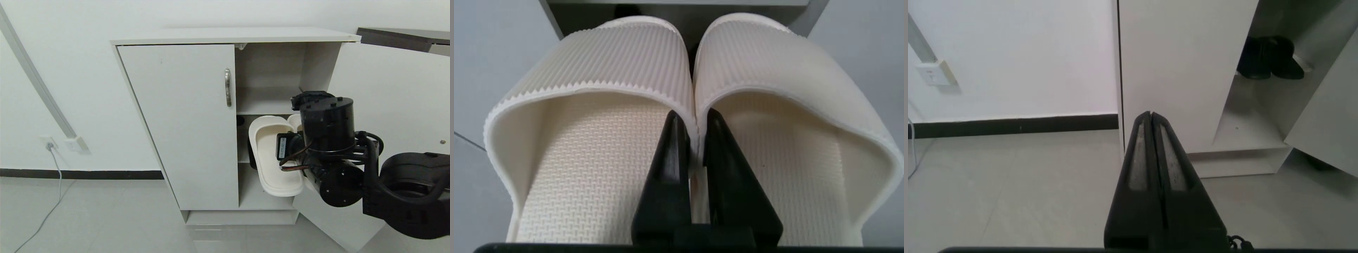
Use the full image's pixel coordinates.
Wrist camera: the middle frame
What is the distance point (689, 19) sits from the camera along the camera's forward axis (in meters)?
0.285

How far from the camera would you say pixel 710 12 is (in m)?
0.278
